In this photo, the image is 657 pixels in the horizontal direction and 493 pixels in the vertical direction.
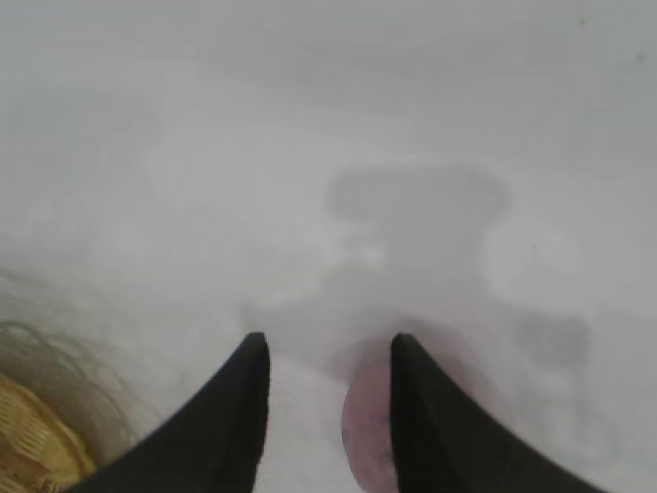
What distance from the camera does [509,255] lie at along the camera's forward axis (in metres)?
0.281

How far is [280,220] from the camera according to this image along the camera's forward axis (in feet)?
0.975

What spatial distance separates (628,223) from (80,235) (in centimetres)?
30.4

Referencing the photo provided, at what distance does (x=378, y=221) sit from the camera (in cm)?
29.1

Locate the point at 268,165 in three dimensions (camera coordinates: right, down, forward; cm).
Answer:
(-3.7, -4.0, 30.3)

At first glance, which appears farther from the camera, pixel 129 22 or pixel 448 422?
pixel 129 22

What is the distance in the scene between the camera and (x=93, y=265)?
1.023 feet

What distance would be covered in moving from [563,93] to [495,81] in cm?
3.5

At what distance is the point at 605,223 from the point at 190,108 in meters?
0.239

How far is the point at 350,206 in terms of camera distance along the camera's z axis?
0.964ft

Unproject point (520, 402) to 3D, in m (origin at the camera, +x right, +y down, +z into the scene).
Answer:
(0.097, 0.086, 0.273)

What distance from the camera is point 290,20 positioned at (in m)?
0.310

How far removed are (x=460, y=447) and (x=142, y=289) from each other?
263mm

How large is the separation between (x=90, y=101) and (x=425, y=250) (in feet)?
0.723

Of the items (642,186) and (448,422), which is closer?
(448,422)

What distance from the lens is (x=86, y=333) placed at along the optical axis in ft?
1.016

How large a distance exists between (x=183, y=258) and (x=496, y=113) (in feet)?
0.632

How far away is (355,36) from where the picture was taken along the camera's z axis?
0.993ft

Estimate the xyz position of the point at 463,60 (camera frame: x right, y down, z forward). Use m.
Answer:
(0.072, -0.096, 0.292)

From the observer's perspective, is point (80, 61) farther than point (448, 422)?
Yes

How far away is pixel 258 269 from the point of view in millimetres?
298
